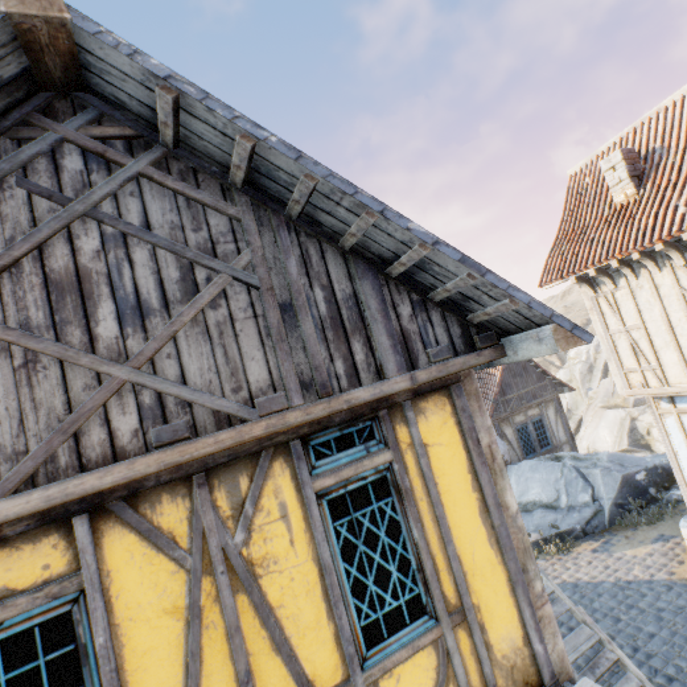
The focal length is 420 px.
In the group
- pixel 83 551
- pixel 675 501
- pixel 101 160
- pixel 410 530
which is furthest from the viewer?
pixel 675 501

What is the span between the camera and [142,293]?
306 cm

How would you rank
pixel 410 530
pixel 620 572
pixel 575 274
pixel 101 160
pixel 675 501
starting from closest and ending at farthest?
pixel 101 160, pixel 410 530, pixel 575 274, pixel 620 572, pixel 675 501

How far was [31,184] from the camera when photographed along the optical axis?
2949 mm

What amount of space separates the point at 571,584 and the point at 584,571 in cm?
62

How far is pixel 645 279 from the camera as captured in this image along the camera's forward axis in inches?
322

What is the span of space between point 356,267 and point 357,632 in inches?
112

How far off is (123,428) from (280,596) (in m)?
1.65

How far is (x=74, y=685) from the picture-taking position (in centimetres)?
280

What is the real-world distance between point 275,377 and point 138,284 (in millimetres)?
1160

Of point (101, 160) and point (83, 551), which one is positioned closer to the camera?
point (83, 551)

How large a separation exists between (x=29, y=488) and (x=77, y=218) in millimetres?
1730

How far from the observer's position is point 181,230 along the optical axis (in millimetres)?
3224

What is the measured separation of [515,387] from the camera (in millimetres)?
17213

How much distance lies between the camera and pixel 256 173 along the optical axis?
10.5 ft

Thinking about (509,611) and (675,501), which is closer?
(509,611)

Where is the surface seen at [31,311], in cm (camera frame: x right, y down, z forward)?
(-197, -22, 283)

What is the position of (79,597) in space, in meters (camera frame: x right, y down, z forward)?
(-1.62, 1.56, 2.87)

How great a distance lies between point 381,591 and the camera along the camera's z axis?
349 cm

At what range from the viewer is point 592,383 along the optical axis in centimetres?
4088

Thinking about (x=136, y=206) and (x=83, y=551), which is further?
(x=136, y=206)

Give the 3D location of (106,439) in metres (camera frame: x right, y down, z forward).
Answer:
(-1.48, 0.59, 2.84)

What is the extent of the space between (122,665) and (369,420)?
2.23m
